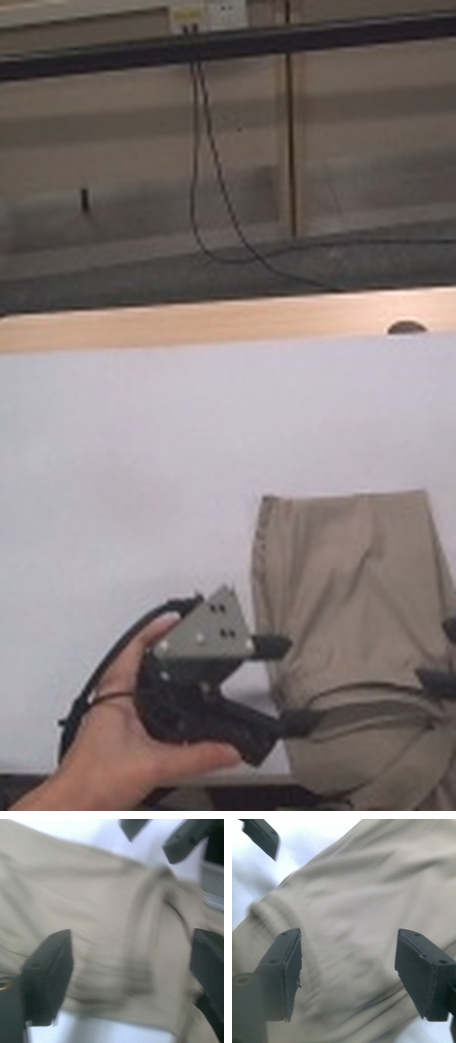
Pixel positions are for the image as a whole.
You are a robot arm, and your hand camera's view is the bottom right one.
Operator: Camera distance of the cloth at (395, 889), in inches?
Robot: 7.4 in
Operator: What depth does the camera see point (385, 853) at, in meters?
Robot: 0.206 m
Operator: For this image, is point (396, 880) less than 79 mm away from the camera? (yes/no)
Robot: no
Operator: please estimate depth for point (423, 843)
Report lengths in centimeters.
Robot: 21.6 cm
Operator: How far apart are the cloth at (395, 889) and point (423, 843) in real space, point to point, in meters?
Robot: 0.069 m
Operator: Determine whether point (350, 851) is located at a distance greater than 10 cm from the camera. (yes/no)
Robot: yes
